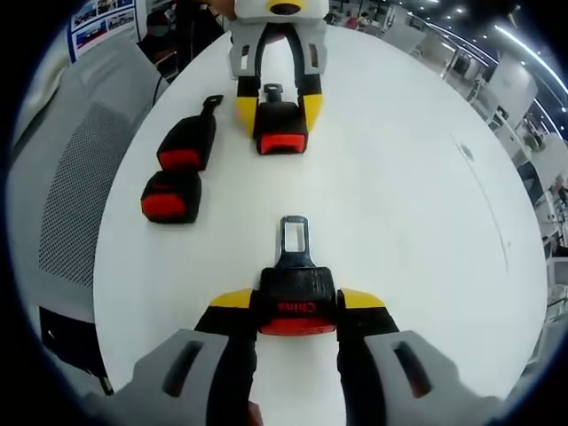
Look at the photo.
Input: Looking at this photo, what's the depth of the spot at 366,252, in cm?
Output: 15.4 cm.
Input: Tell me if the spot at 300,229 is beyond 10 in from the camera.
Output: No.
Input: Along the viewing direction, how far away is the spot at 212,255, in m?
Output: 0.141 m.
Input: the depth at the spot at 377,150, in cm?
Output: 21.9 cm.
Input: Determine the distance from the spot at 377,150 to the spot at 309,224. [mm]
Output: 148 mm.
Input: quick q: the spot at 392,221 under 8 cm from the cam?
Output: No.
